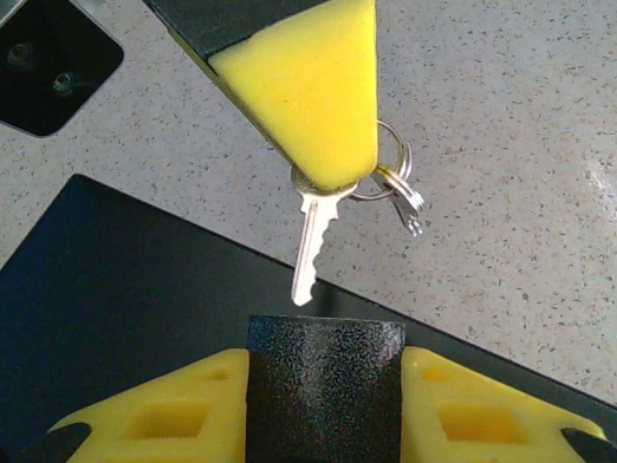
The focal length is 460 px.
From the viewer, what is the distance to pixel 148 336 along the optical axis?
11.9 centimetres

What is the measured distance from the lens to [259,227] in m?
0.321

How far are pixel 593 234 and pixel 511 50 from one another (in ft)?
0.487

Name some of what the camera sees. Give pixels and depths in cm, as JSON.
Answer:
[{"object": "padlock", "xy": [323, 395], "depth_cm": 8.5}, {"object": "key", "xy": [313, 245], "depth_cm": 10.0}, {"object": "dark box", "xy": [93, 306], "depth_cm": 12.6}, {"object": "speckled tabletop", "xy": [530, 105], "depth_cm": 30.6}]

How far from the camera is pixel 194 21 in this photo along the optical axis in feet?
0.291

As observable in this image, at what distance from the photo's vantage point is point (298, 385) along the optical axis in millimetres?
86

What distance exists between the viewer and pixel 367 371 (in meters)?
0.085

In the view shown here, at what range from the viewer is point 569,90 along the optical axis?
303 millimetres

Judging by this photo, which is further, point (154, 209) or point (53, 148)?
point (53, 148)

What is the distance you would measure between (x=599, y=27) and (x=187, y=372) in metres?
0.369

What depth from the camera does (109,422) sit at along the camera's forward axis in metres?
0.066

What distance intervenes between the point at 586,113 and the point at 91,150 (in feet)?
1.245

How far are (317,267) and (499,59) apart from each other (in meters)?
0.201

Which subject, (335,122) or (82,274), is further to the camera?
(82,274)

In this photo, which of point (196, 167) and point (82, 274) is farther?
point (196, 167)

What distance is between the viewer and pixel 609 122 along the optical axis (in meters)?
0.288

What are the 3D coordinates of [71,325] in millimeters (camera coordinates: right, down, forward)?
(-63, 25, 125)

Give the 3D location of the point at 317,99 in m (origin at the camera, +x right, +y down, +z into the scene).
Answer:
(0.002, -0.027, 0.093)
